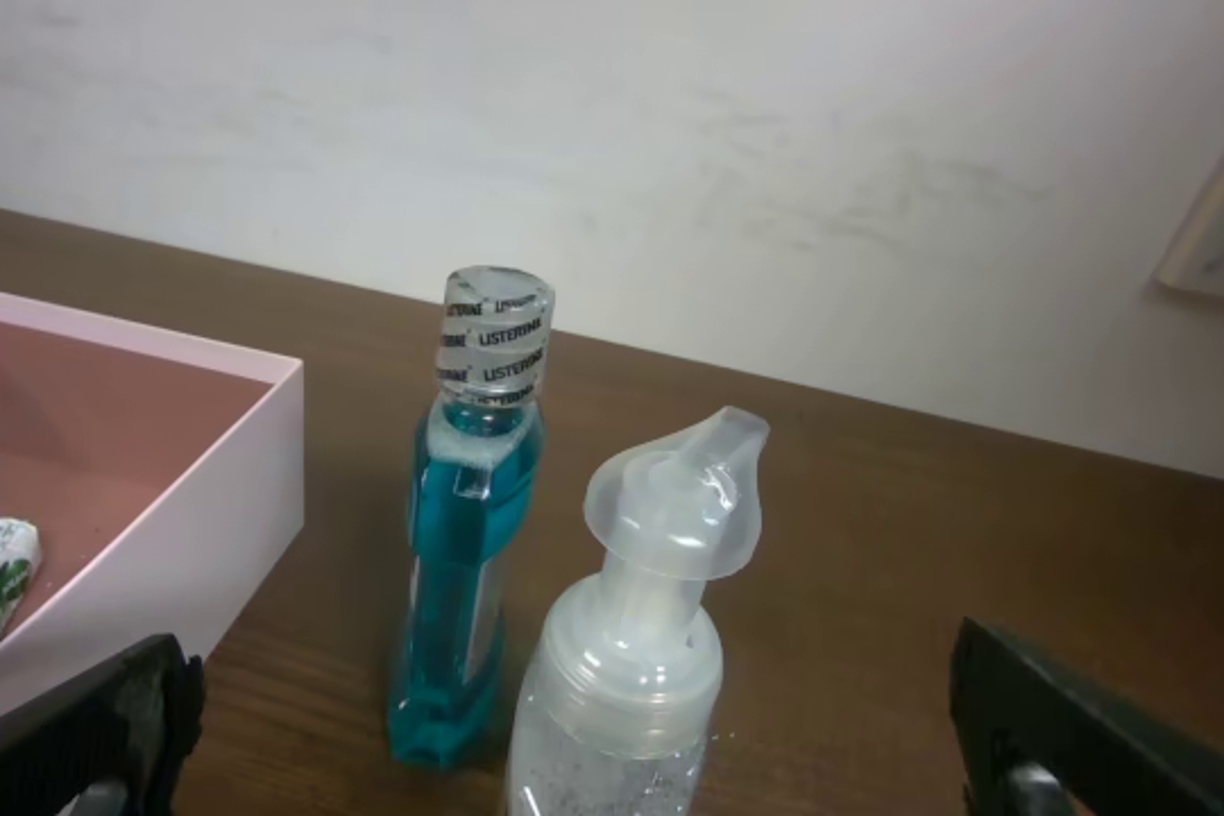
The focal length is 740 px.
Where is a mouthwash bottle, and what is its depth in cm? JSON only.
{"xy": [481, 431], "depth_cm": 21.2}
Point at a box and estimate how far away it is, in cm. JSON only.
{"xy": [137, 415], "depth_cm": 34.9}
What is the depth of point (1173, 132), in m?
0.50
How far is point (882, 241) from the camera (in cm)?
56.3
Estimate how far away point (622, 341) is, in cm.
63.7
